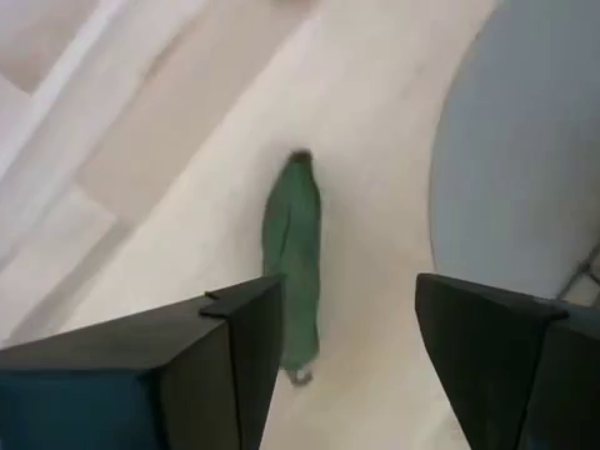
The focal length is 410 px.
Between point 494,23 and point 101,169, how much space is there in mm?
251

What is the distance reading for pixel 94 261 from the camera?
0.799ft

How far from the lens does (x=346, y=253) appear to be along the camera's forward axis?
254mm

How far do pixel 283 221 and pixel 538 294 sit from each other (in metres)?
0.181

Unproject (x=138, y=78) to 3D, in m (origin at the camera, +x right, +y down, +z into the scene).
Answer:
(-0.092, -0.084, 0.234)

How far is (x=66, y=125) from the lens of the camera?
23.4cm

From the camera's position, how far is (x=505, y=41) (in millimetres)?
245

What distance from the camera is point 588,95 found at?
25.2cm

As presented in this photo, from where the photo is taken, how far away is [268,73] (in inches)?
9.38

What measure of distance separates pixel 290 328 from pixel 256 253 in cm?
5.1

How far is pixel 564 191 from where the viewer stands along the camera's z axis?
25.8 centimetres

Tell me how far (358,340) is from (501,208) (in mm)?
127

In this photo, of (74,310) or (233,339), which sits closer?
(233,339)

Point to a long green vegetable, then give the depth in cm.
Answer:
(293,261), 22.5 cm

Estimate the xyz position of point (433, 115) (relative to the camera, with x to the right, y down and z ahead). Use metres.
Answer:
(0.082, -0.067, 0.247)

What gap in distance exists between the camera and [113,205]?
241 millimetres

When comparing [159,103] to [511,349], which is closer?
[511,349]

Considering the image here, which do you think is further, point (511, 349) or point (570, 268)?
point (570, 268)
